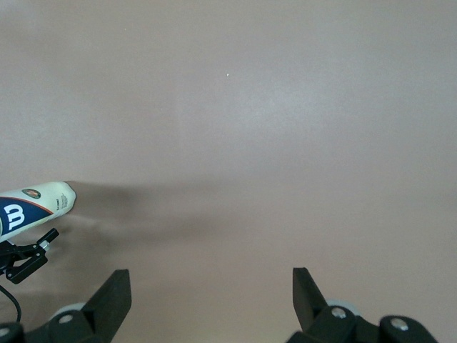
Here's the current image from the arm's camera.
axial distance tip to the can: 0.285 meters.
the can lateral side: Left.
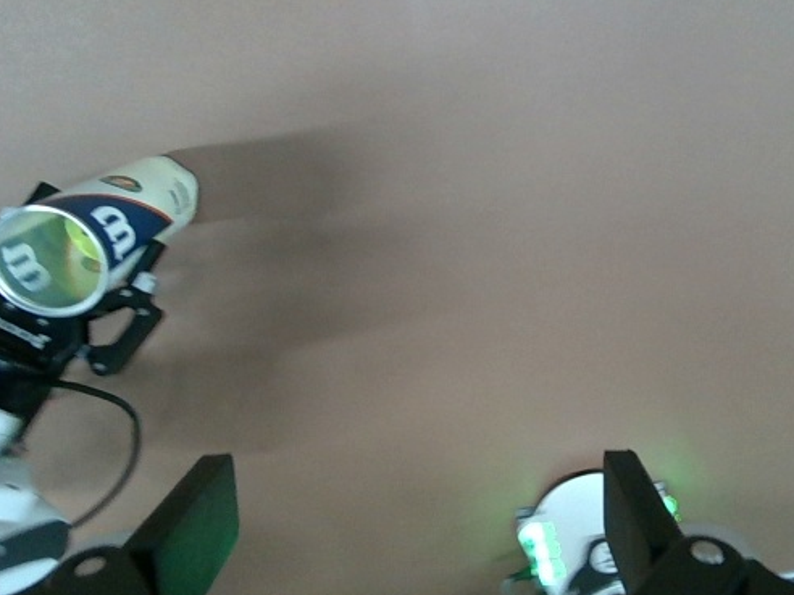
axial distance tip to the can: 0.256 meters.
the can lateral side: Left.
